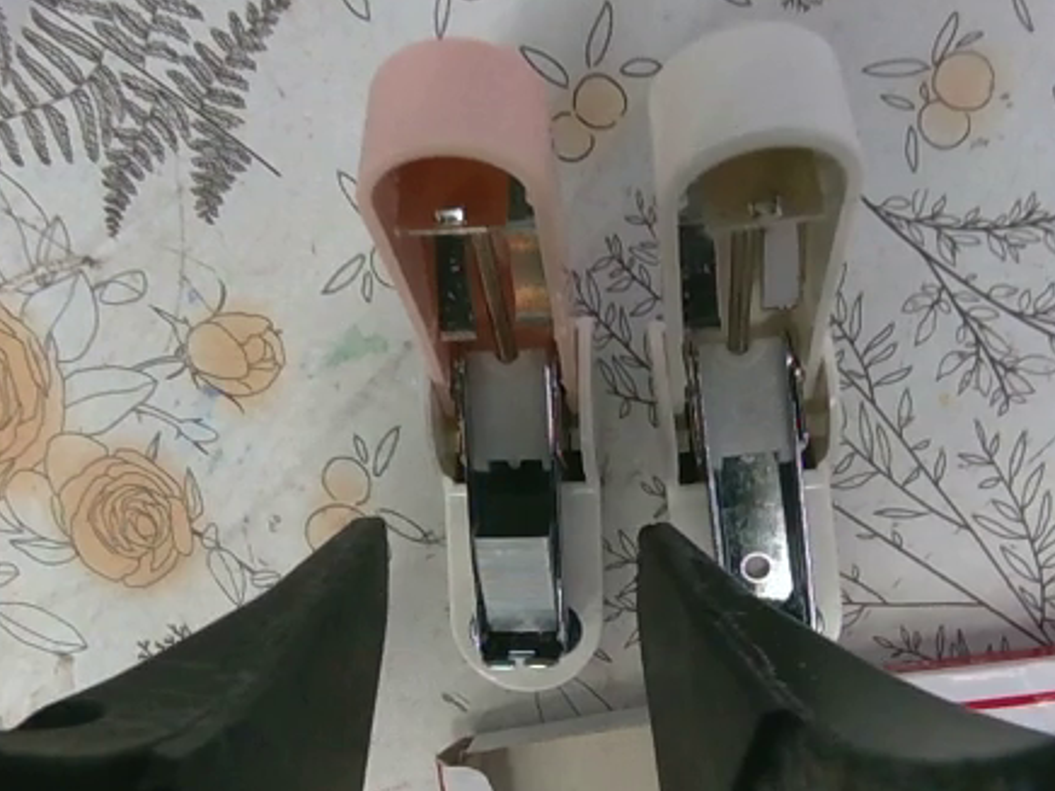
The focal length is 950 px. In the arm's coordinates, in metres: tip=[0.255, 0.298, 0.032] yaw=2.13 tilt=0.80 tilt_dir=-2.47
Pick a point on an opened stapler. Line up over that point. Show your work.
Opened stapler: pixel (458, 129)
Spot straight below the gripper: (514, 540)
Gap right in the image ~ 0.001 m
Gap up in the image ~ 0.055 m
Image right, in the arm's axes = (cos(yaw), sin(yaw)) = (cos(2.13), sin(2.13)) = (-0.531, 0.848)
Image up, in the arm's axes = (-sin(yaw), cos(yaw)) = (-0.848, -0.531)
Move = gap right * image right + gap up * image up = 0.001 * (-0.531, 0.848) + 0.055 * (-0.848, -0.531) = (-0.047, -0.028) m
Target = tip + move = (0.255, 0.298) + (-0.047, -0.028) = (0.208, 0.270) m
Distance to move = sqrt((-0.047)**2 + (-0.028)**2) = 0.055 m
Lined up to begin with (within 0.02 m)? 0.055 >= 0.02, so no
